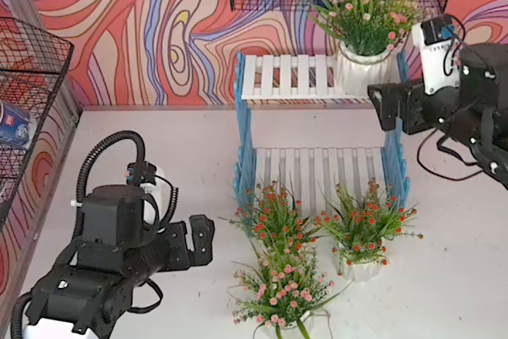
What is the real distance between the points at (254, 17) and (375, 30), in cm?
39.7
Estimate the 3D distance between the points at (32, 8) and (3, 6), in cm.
5.4
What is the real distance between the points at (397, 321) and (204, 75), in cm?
68.0
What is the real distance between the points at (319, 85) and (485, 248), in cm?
45.6
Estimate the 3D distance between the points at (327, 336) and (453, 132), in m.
0.431
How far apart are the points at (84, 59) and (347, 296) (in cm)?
76.7
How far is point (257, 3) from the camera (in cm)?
106.4
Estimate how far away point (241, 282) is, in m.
0.809
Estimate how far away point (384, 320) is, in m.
0.901
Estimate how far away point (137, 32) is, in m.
1.112
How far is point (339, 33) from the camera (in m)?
0.795
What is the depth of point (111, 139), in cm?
55.6
